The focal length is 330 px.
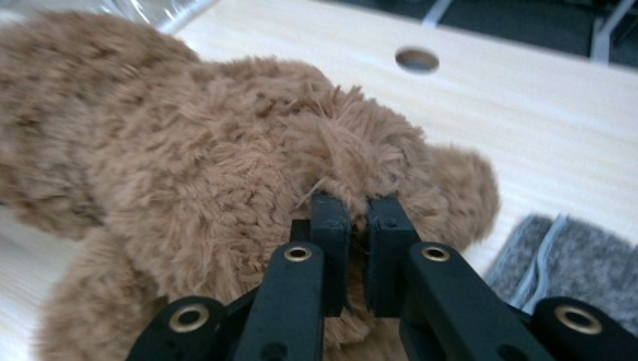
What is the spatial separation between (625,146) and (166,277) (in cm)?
38.4

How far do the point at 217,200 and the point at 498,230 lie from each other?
0.217m

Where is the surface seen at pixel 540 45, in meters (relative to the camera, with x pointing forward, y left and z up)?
(1.559, -1.070, 0.646)

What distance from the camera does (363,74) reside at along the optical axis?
352mm

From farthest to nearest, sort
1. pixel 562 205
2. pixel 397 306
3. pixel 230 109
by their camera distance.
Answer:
pixel 562 205 > pixel 230 109 > pixel 397 306

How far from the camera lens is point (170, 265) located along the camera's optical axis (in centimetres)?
10.9

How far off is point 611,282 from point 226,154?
0.863ft

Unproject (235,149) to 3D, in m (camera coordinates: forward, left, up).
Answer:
(0.119, 0.030, 0.011)

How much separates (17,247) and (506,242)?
34.8cm

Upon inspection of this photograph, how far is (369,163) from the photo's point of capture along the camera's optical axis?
0.108m

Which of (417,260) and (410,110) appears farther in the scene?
(410,110)

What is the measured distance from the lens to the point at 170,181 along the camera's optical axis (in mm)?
115

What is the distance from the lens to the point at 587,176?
274 mm

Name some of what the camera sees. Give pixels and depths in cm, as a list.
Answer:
- bear (181, 164): 11.7 cm

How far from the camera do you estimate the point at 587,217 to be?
0.251 meters

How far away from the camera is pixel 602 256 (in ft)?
0.744

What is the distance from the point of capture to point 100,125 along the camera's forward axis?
0.145 meters

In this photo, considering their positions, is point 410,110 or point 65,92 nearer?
point 65,92
